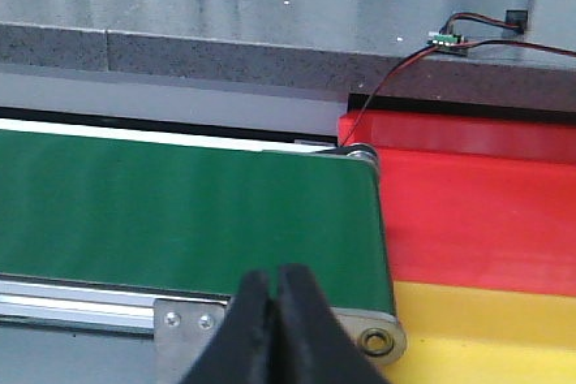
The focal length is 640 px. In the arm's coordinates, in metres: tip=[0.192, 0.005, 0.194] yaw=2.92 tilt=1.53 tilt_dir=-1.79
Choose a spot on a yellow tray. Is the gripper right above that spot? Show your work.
Yellow tray: at (536, 379)
Going straight down, the gripper lands: below the image
Gap right in the image ≈ 0.143 m
Gap up in the image ≈ 0.178 m
Image right, in the arm's axes = (cos(yaw), sin(yaw)) = (cos(2.92), sin(2.92)) = (-0.976, 0.220)
Image up, in the arm's axes = (-sin(yaw), cos(yaw)) = (-0.220, -0.976)
Move = gap right * image right + gap up * image up = 0.143 * (-0.976, 0.220) + 0.178 * (-0.220, -0.976) = (-0.179, -0.142) m
New position = tip + move = (0.192, 0.005) + (-0.179, -0.142) = (0.013, -0.137) m
Length of the move = sqrt((-0.179)^2 + (-0.142)^2) = 0.228 m
Lined up (within 0.02 m)? 0.228 >= 0.02, so no
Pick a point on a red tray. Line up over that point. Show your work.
Red tray: at (521, 205)
Going straight down, the gripper lands: below the image
Gap right in the image ≈ 0.200 m
Gap up in the image ≈ 0.362 m
Image right, in the arm's axes = (cos(yaw), sin(yaw)) = (cos(2.92), sin(2.92)) = (-0.976, 0.220)
Image up, in the arm's axes = (-sin(yaw), cos(yaw)) = (-0.220, -0.976)
Move = gap right * image right + gap up * image up = 0.200 * (-0.976, 0.220) + 0.362 * (-0.220, -0.976) = (-0.275, -0.309) m
New position = tip + move = (0.192, 0.005) + (-0.275, -0.309) = (-0.083, -0.304) m
Length of the move = sqrt((-0.275)^2 + (-0.309)^2) = 0.414 m
Lined up already (within 0.02 m)? 0.414 >= 0.02, so no
